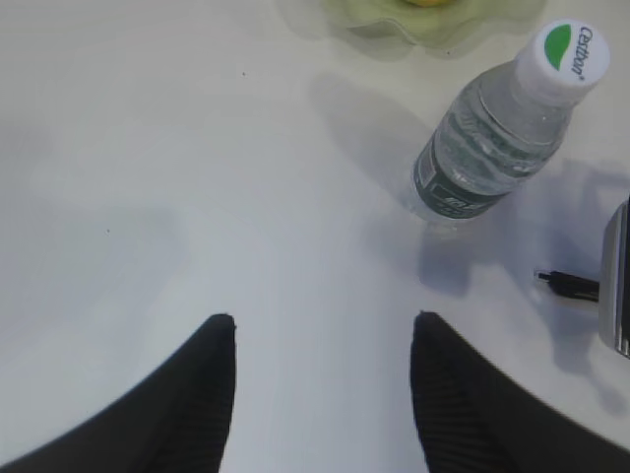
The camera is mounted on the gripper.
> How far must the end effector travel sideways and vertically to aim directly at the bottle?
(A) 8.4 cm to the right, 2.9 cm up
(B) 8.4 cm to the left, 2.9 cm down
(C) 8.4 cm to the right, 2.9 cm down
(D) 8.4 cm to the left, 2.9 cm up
A
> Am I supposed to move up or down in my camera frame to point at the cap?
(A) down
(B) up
B
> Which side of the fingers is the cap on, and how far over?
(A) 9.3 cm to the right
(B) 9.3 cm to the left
A
